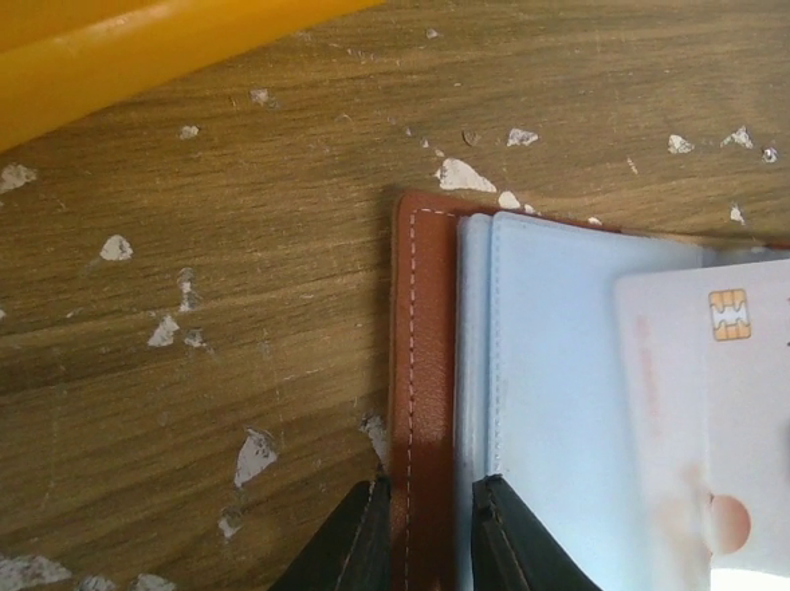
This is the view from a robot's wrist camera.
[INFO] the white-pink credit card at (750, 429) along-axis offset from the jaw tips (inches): 1.0
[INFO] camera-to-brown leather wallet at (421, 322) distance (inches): 4.1
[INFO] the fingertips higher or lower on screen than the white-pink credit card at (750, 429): lower
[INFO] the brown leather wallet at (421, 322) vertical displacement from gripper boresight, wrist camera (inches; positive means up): +1.1
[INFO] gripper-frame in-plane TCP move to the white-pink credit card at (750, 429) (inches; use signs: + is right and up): (+2.8, +0.0)
